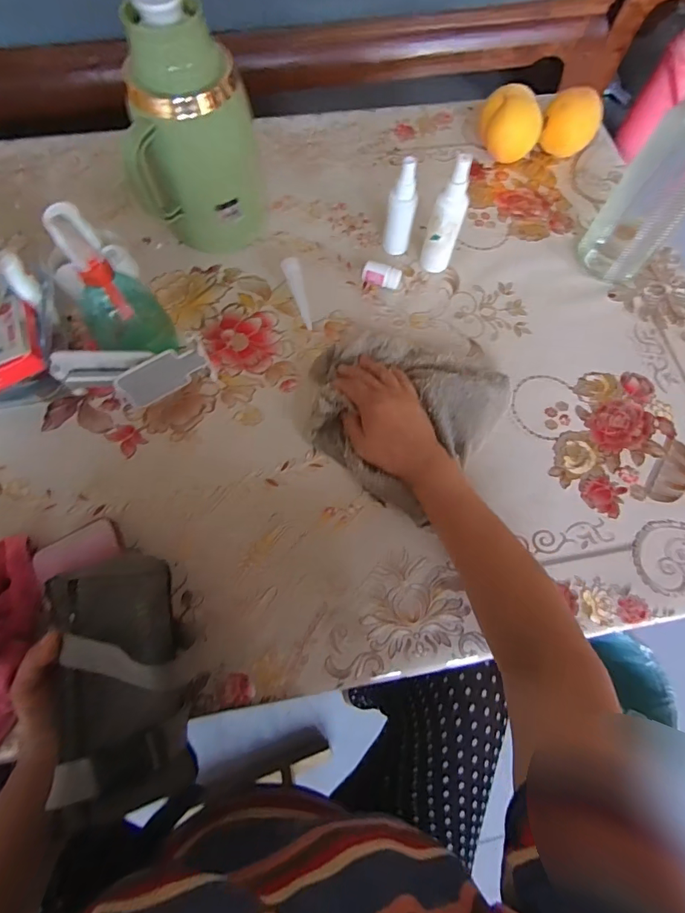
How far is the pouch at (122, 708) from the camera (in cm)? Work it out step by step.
Opposite edges: (124, 553), (126, 814)
Actual size: about 20.1 cm
Size in pixels = sqrt((126 - 124)^2 + (814 - 553)^2) = 261 px
Focal length: about 430 px
Distance from the camera = focal length * actual size / size in pixels = 430 * 20.1 / 261 = 33.1 cm
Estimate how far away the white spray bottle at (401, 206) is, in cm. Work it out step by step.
Opposite edges: (410, 155), (395, 256)
Actual size: about 12.6 cm
Size in pixels = sqrt((410 - 395)^2 + (256 - 155)^2) = 102 px
Distance from the camera = focal length * actual size / size in pixels = 430 * 12.6 / 102 = 53.1 cm
